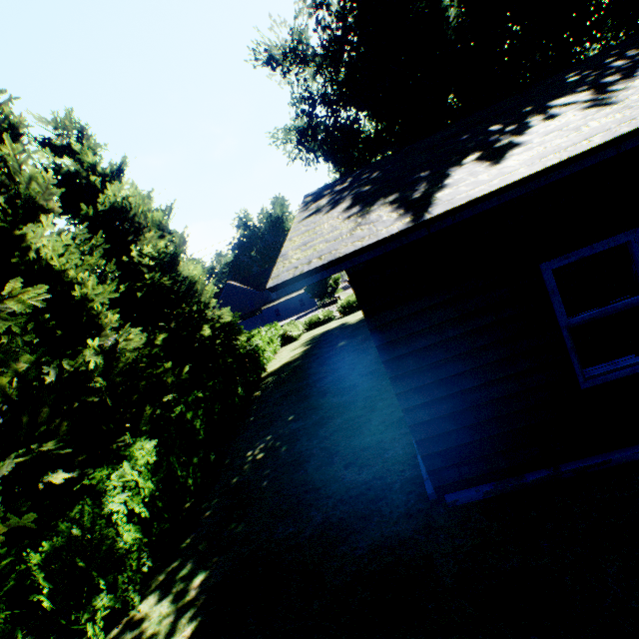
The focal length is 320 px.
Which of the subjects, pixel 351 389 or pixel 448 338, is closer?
pixel 448 338

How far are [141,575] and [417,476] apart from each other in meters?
4.69

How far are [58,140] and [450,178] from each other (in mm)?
16028

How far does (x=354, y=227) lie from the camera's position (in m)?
3.32

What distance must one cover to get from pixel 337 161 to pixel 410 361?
2332 centimetres

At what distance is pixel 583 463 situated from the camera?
3.90 meters

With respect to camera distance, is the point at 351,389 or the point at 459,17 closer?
the point at 351,389

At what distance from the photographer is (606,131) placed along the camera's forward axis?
2.45 metres

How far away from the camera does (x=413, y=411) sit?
418cm

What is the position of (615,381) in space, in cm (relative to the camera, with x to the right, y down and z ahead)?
(349, 74, 377)

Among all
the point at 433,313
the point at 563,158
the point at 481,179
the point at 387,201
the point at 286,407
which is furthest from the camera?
the point at 286,407

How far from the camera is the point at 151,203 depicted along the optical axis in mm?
17328

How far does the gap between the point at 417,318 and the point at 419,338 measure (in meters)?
0.27

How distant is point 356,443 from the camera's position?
271 inches

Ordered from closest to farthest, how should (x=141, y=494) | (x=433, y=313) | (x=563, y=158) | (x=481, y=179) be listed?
(x=563, y=158) < (x=481, y=179) < (x=433, y=313) < (x=141, y=494)

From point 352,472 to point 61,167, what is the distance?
48.5 ft

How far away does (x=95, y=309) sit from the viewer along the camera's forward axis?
27.7 ft

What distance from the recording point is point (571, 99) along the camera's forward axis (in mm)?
4125

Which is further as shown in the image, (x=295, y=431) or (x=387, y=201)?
(x=295, y=431)

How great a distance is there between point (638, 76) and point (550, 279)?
7.99 ft

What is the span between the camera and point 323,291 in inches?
2222

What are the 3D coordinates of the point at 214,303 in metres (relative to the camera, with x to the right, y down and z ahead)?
(-6.12, -0.96, 18.56)

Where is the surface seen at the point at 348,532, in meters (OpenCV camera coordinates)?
(0.42, 3.08, 4.61)
